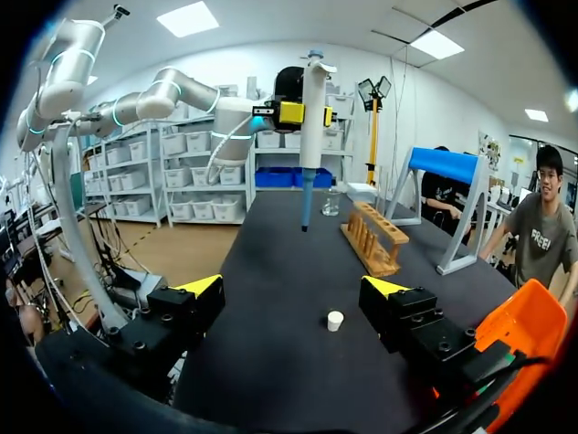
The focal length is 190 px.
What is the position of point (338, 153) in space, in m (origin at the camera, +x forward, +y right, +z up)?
(2.009, 0.545, 0.707)

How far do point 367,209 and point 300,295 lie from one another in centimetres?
29.4

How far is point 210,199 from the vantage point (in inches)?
91.56

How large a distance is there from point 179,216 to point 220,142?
222.4cm

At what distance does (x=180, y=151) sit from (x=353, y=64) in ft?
8.646

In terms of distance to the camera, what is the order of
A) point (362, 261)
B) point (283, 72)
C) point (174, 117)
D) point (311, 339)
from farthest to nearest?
point (174, 117), point (362, 261), point (283, 72), point (311, 339)

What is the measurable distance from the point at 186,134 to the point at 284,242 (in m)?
2.115

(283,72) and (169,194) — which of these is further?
(169,194)

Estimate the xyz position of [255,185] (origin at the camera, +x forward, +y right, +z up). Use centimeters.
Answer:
(211.7, -37.8, 34.6)

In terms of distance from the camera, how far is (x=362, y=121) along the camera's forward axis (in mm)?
2316

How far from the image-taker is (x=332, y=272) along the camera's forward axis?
0.371m

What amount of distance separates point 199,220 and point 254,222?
1928 millimetres

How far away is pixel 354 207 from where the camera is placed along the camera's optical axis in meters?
0.757

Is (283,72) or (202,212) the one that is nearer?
(283,72)

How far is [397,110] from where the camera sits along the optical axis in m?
2.254

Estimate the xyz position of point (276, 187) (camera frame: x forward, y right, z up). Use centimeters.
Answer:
(209.4, -14.0, 32.0)

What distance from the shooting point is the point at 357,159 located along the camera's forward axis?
2.507 m

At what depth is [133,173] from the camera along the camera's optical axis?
212.0cm

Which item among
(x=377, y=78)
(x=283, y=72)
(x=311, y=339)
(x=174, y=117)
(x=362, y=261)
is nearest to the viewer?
(x=311, y=339)

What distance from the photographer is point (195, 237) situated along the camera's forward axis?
2072 millimetres

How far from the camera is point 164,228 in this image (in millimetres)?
2229

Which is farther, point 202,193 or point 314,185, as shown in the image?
point 202,193

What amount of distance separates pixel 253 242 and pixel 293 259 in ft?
0.417
